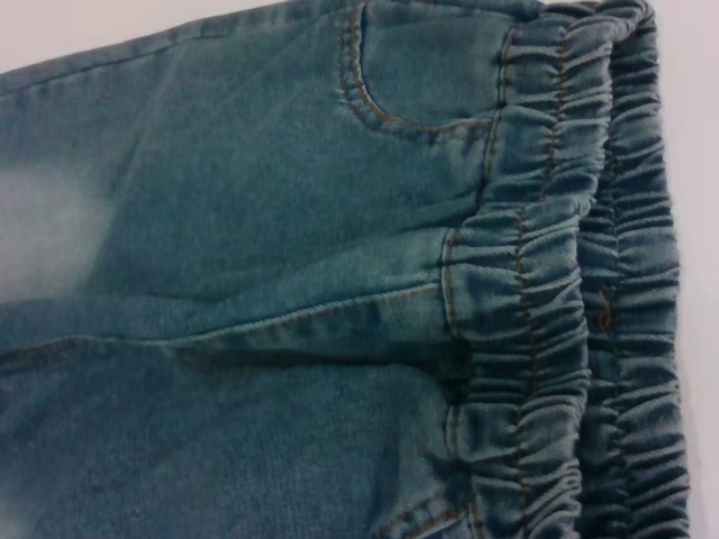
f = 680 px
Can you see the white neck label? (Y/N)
N
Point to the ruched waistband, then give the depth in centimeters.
(562,282), 21.2 centimeters
